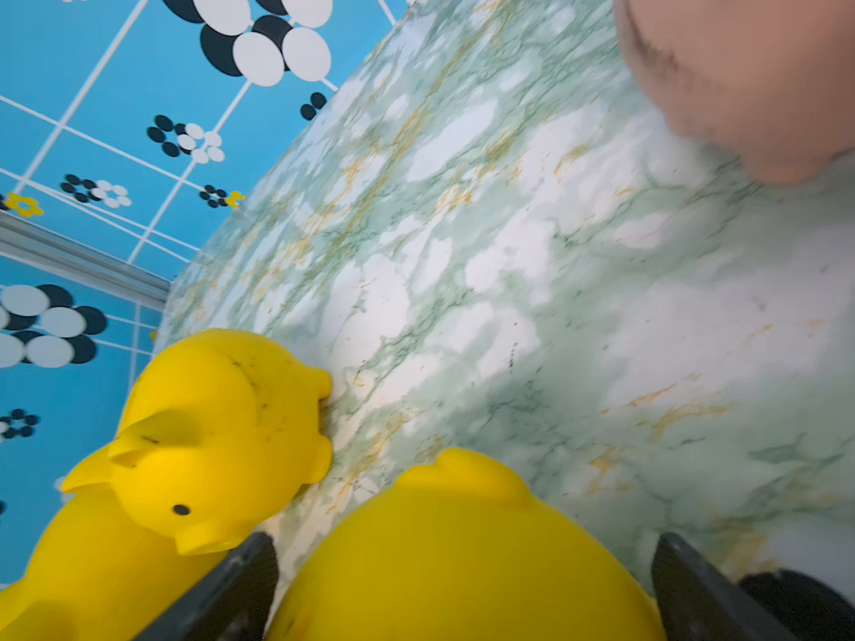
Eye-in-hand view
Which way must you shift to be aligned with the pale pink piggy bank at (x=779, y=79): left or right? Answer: It's right for the pale pink piggy bank at (x=779, y=79).
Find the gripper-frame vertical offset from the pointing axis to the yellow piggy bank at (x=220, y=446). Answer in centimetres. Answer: The TCP, moving up or down in the tool frame to center on the yellow piggy bank at (x=220, y=446), needs to go 4.4 cm down.
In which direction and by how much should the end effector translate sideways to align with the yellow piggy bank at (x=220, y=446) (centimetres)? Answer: Estimate: 11.4 cm to the left.
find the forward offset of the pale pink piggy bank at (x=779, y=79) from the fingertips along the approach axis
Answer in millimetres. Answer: 63 mm along the approach axis.
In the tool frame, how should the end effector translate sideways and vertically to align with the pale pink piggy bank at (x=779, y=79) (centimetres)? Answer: The sideways and vertical offset from the gripper's axis to the pale pink piggy bank at (x=779, y=79) is 8.8 cm to the right and 9.7 cm up.
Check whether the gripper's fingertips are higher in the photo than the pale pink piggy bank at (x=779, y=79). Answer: Nope.
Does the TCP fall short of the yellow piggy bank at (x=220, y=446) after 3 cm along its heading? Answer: Yep
